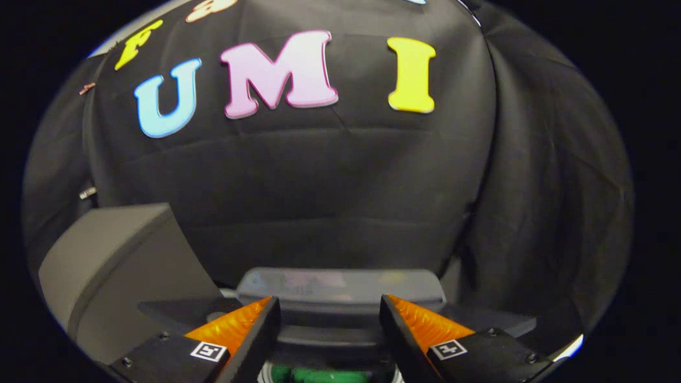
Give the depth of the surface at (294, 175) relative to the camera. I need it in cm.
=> Roughly 55.0 centimetres
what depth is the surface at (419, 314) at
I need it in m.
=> Roughly 0.096 metres
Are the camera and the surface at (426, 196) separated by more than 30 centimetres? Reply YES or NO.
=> YES
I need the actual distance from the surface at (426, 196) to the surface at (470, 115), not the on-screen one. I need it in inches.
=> Roughly 12.3 inches
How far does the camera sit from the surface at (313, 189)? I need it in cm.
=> Roughly 57.3 centimetres
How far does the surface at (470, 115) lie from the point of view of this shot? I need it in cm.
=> Roughly 48.4 centimetres
